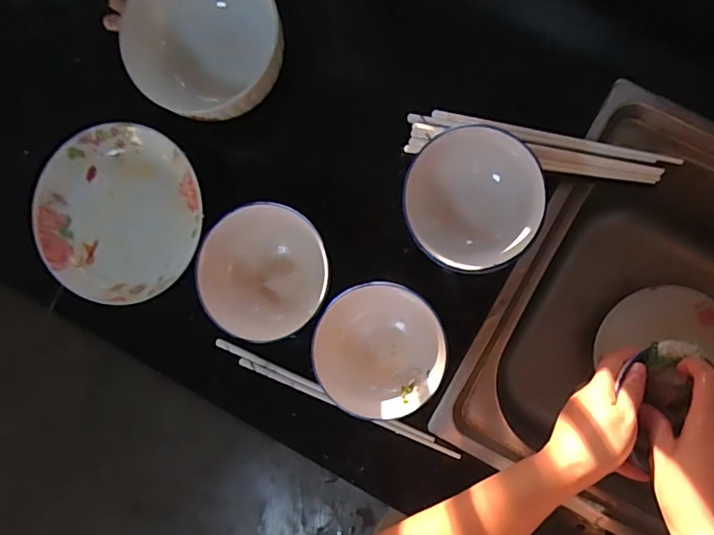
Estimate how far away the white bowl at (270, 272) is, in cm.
49.5
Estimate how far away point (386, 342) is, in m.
0.463
